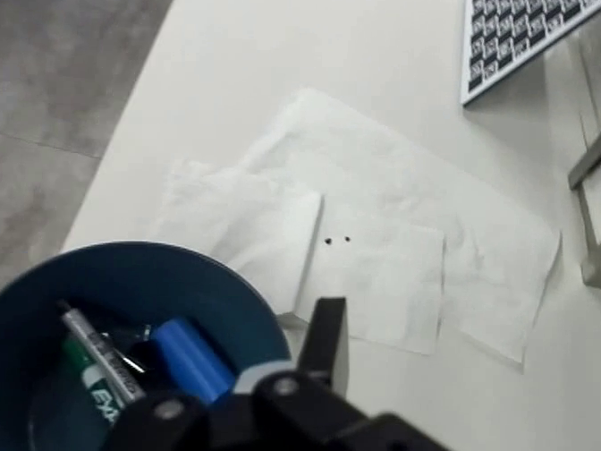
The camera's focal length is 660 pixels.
> Now determine: the surface at (x=497, y=253) or the blue bowl at (x=0, y=374), which is farther from the camera?
the surface at (x=497, y=253)
> Now determine: the surface at (x=229, y=443) or the surface at (x=305, y=234), which is farther from the camera?
the surface at (x=305, y=234)
> Now determine: the surface at (x=423, y=395) or the surface at (x=495, y=63), which is farther from the camera?
the surface at (x=495, y=63)
> Now determine: the surface at (x=328, y=372) or the surface at (x=224, y=140), which is farther from the camera?
the surface at (x=224, y=140)
> Roughly how far is the surface at (x=495, y=63) from the blue bowl at (x=0, y=374) in the actual scene? [inches]
20.1 inches
